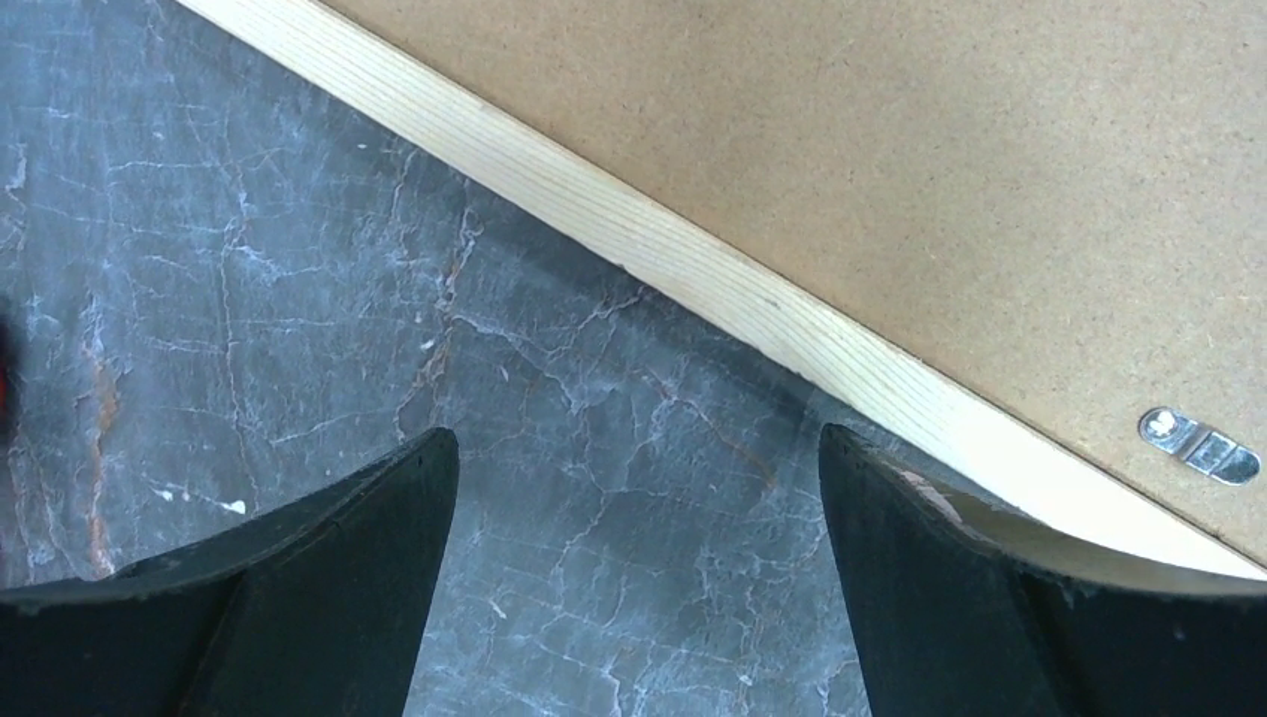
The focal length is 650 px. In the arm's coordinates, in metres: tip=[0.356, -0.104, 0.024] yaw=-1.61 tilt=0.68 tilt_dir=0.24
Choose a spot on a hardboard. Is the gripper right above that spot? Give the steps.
Hardboard: at (983, 163)
Where the gripper would land: (647, 422)
Offset right in the picture ~ 0.070 m
Offset up in the picture ~ 0.061 m
Picture right, in the arm's axes = (cos(yaw), sin(yaw)) = (cos(-1.61), sin(-1.61)) = (-0.039, -0.999)
Picture up, in the arm's axes = (-sin(yaw), cos(yaw)) = (0.999, -0.039)
Move = offset right * picture right + offset up * picture up = 0.070 * (-0.039, -0.999) + 0.061 * (0.999, -0.039) = (0.058, -0.072) m
Goal = tip + move = (0.356, -0.104) + (0.058, -0.072) = (0.414, -0.176) m
Length of the move = sqrt(0.058**2 + (-0.072)**2) = 0.092 m
Lined up (within 0.02 m)? 0.092 >= 0.02, so no
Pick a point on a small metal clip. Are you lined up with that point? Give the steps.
Small metal clip: at (1172, 432)
Where the gripper would land: (647, 422)
Offset right in the picture ~ 0.112 m
Offset up in the picture ~ 0.007 m
Picture right, in the arm's axes = (cos(yaw), sin(yaw)) = (cos(-1.61), sin(-1.61)) = (-0.039, -0.999)
Picture up, in the arm's axes = (-sin(yaw), cos(yaw)) = (0.999, -0.039)
Move = offset right * picture right + offset up * picture up = 0.112 * (-0.039, -0.999) + 0.007 * (0.999, -0.039) = (0.003, -0.112) m
Goal = tip + move = (0.356, -0.104) + (0.003, -0.112) = (0.359, -0.216) m
Length of the move = sqrt(0.003**2 + (-0.112)**2) = 0.112 m
Lined up (within 0.02 m)? 0.112 >= 0.02, so no
